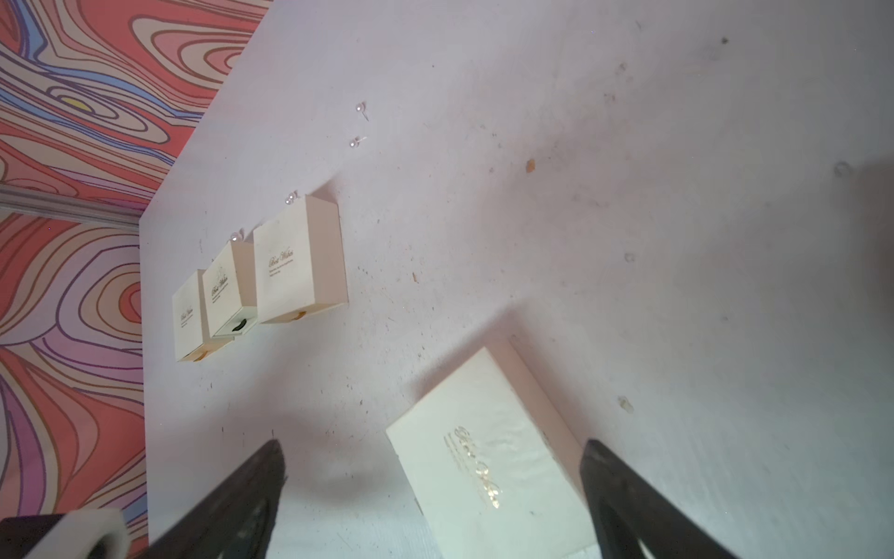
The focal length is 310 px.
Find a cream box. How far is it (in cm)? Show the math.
Position in the image: (231, 299)
Edge pixels: (227, 244), (232, 335)
Size in pixels = √((232 - 227)² + (335 - 244)²) = 91 px
Real size ≈ 10.0 cm
Distance from the camera = focal length × real size / size in pixels = 310 × 10.0 / 91 = 34.1 cm
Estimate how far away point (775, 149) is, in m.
0.140
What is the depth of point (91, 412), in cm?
57.9
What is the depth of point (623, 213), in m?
0.172
